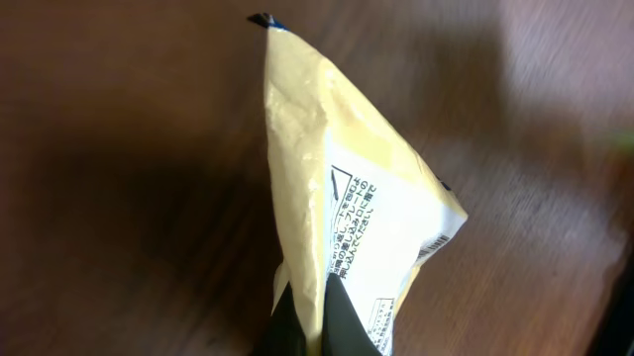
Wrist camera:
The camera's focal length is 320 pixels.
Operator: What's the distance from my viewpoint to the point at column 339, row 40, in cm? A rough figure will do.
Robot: 18 cm
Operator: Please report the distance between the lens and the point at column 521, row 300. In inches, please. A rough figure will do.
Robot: 10 in
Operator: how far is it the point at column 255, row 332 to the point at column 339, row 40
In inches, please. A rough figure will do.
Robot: 7 in
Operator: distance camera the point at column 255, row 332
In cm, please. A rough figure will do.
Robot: 19 cm
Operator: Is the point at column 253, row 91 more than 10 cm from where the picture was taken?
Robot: yep
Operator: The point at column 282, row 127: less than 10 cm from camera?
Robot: yep
